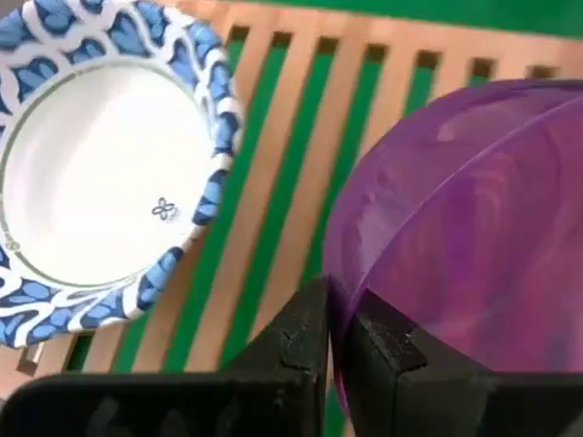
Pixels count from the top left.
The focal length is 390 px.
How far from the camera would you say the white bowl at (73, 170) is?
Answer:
Close to 203 mm.
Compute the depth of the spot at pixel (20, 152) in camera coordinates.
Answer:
I'd say 206 mm.
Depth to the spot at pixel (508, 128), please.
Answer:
82 mm from the camera.
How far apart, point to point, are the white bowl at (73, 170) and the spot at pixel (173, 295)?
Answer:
Roughly 84 mm.
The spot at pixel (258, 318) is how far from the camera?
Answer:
About 181 mm from the camera.
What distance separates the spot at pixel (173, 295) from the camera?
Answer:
The depth is 191 mm.
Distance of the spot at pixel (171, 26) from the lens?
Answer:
Maybe 181 mm.
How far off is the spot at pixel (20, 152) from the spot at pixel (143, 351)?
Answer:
Straight line: 123 mm.
